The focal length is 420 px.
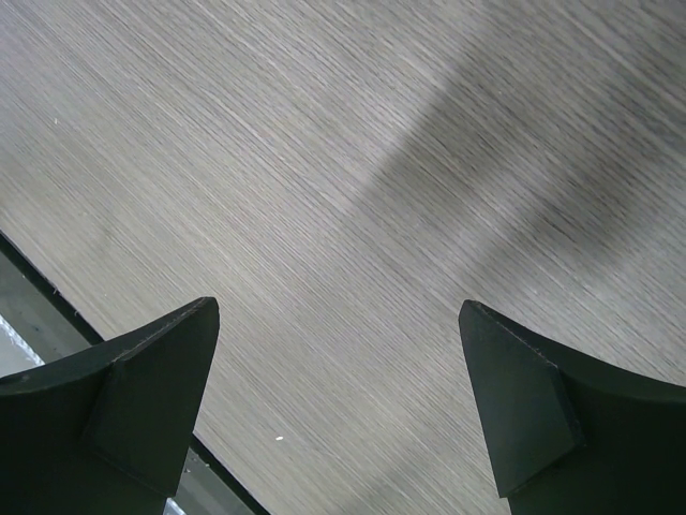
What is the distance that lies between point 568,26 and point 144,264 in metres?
0.299

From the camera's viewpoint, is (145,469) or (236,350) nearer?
(145,469)

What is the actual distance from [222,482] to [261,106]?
13.60 inches

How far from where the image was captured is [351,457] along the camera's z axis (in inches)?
11.38

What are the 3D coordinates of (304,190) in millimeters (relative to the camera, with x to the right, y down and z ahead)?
(-21, -35, 221)

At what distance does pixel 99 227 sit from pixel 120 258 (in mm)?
29

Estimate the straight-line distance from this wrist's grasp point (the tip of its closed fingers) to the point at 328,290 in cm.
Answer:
9.1

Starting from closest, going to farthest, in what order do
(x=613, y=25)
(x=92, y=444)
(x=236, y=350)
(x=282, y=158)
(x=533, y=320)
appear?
(x=92, y=444) → (x=613, y=25) → (x=533, y=320) → (x=282, y=158) → (x=236, y=350)

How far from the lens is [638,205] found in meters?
0.154

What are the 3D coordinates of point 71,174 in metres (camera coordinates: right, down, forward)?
(-0.208, -0.063, 0.315)

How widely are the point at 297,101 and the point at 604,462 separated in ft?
0.608

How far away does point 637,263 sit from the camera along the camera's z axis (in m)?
0.162

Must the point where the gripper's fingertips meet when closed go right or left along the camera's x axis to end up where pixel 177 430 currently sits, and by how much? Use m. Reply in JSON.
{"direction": "left", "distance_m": 0.043}

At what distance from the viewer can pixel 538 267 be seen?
0.180m

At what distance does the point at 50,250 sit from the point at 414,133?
0.356 metres

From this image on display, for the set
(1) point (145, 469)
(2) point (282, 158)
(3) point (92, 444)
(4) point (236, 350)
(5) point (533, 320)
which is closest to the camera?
(3) point (92, 444)

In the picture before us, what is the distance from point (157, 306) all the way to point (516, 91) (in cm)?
29.1

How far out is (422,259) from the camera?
20.4cm

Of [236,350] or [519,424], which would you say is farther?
[236,350]

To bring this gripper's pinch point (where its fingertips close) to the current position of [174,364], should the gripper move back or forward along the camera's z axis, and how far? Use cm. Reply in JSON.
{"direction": "back", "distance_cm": 3.7}

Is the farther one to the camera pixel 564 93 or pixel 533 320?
pixel 533 320

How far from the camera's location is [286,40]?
193 mm

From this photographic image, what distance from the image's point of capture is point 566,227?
0.168 meters

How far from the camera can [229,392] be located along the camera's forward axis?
0.328 meters

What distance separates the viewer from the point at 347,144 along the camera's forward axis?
0.654 feet

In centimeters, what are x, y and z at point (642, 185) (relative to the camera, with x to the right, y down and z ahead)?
(10.8, -2.6, 15.1)

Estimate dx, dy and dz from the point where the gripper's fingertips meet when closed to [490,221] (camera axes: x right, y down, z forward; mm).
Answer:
(66, -33, 32)
